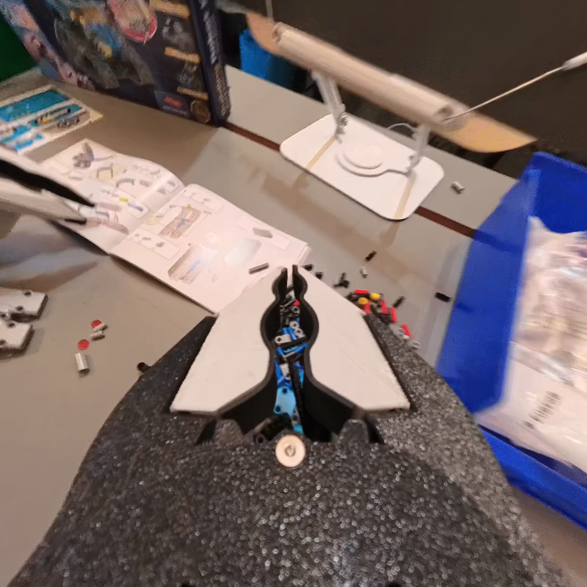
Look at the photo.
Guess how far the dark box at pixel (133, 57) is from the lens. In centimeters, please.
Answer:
34.1
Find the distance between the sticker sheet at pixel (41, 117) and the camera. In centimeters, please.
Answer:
36.7
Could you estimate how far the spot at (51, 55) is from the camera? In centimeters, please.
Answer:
38.0
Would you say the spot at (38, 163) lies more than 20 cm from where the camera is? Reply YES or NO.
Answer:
YES.
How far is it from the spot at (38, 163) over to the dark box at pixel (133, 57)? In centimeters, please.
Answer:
19.4
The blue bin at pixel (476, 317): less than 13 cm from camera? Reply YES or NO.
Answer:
NO.
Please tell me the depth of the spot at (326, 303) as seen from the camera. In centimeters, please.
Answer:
10.1
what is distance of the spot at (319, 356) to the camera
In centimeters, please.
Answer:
7.8
